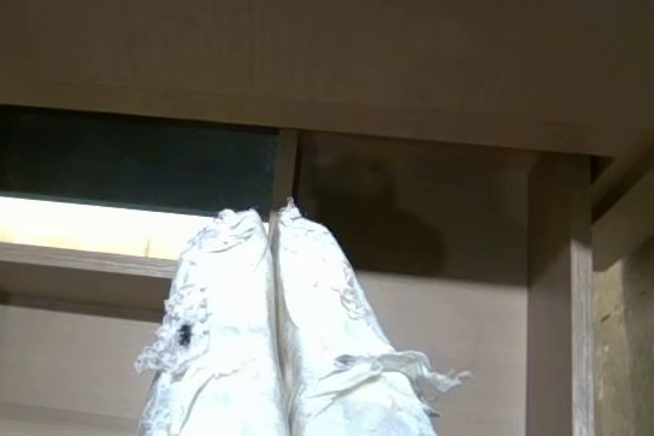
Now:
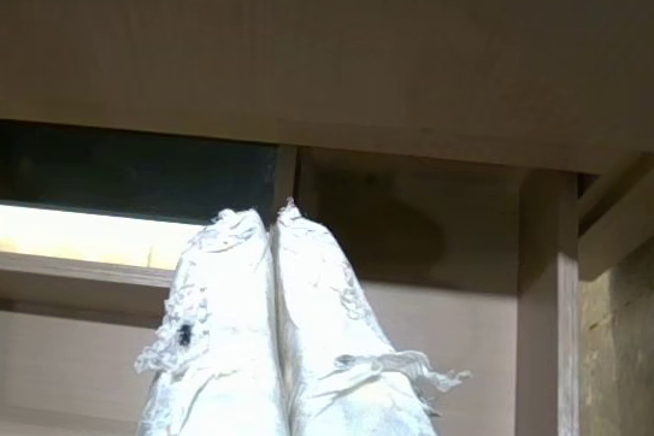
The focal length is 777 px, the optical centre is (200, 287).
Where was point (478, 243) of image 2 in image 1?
[487, 232]
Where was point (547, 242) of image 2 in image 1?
[558, 230]
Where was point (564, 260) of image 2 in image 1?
[577, 248]
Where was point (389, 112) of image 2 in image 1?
[395, 91]
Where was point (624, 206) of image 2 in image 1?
[640, 191]
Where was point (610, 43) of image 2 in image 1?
[629, 12]
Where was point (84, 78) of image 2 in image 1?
[75, 57]
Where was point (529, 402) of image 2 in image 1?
[541, 396]
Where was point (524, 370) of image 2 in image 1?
[535, 363]
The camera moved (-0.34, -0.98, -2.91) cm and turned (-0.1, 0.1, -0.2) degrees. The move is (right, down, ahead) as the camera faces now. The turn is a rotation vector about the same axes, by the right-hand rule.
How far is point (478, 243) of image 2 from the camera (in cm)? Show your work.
Match in image 1: (487, 232)
Lens distortion: small
With the camera's turn undone = (487, 232) rotated by (0.1, -0.1, 0.2) degrees = (486, 232)
Disparity in y = 232 - 243 = -11 px
Pixels from centre = 232 - 287 = -55 px
Depth = (focal length * move down - pixels from centre * move ahead) / disparity = (777 * (-0.98) - (-55) * (-2.91)) / (-11) = (-761.46 - 160.05) / (-11) = -921.51 / (-11) = 83.8 cm
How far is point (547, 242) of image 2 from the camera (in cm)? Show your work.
Match in image 1: (558, 230)
Lens distortion: small
With the camera's turn undone = (558, 230) rotated by (0.1, -0.1, 0.2) degrees = (557, 230)
Disparity in y = 230 - 242 = -12 px
Pixels from centre = 230 - 287 = -57 px
Depth = (focal length * move down - pixels from centre * move ahead) / disparity = (777 * (-0.98) - (-57) * (-2.91)) / (-12) = (-761.46 - 165.87) / (-12) = -927.33 / (-12) = 77.3 cm
